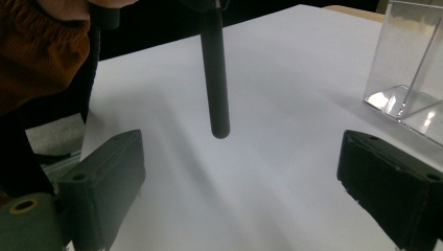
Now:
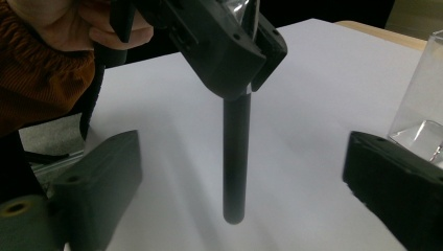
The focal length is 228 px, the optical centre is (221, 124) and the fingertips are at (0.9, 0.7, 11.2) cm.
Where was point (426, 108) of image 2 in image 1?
[392, 70]
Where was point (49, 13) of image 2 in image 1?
out of view
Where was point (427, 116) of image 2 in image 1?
[393, 78]
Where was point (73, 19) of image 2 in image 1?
out of view
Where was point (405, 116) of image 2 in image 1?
[376, 81]
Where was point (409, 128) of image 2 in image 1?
[380, 91]
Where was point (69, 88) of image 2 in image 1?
[67, 60]
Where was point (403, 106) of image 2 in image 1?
[373, 71]
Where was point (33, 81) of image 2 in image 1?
[33, 50]
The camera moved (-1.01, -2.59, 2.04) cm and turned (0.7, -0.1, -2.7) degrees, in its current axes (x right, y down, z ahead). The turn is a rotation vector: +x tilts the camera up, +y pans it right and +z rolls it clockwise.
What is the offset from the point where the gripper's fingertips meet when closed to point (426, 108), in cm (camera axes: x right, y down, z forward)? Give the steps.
In image 1: (392, 70)
Lens distortion: small
Corrected for the turn = (392, 70) rotated by (-0.7, 0.1, 2.7) degrees = (394, 81)
Shift in x = 394 − 426 = -32 px
Pixels from centre = 394 − 221 = 173 px
Depth = (focal length × move right − pixels from centre × move ahead) ÷ shift = (228 × (-1.01) − 173 × 2.04) ÷ (-32) = (-230.28 − 352.92) ÷ (-32) = -583.2 ÷ (-32) = 18.2 cm
Right of the camera ≈ 16.6 cm
Down from the camera ≈ -1.3 cm
From the fingertips = (right, down, depth) − fingertips = (16.6, -1.3, 18.2) − (0.9, 0.7, 11.2) = (15.7, -2.0, 7.0) cm
Would the fingertips close on that exact spot? no
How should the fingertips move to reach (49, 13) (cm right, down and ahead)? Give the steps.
In image 1: out of view, so can't triangulate
Depth by eye ≈ 14.7 cm
Right of the camera ≈ -11.2 cm
Down from the camera ≈ -7.3 cm
From the fingertips = (right, down, depth) − fingertips = (-11.2, -7.3, 14.7) − (0.9, 0.7, 11.2) = (-12.1, -8.0, 3.5) cm
Would the fingertips close on that exact spot? no
